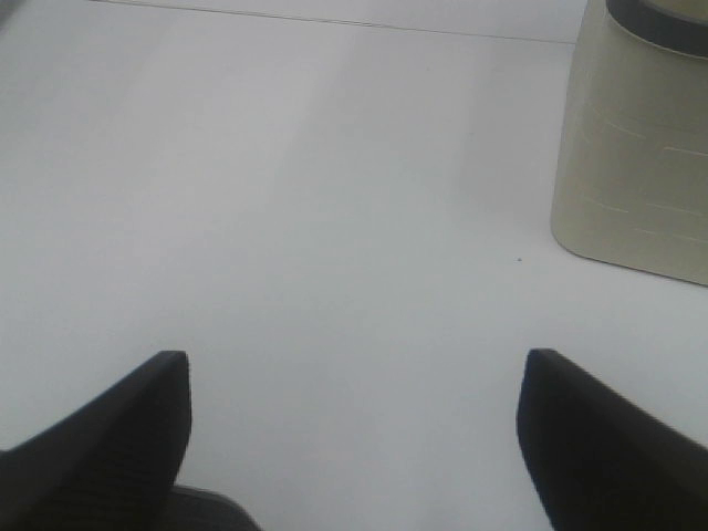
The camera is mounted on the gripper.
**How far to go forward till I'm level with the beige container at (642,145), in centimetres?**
Looks like 26.1 centimetres.

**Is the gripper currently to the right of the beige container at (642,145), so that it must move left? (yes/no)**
No.

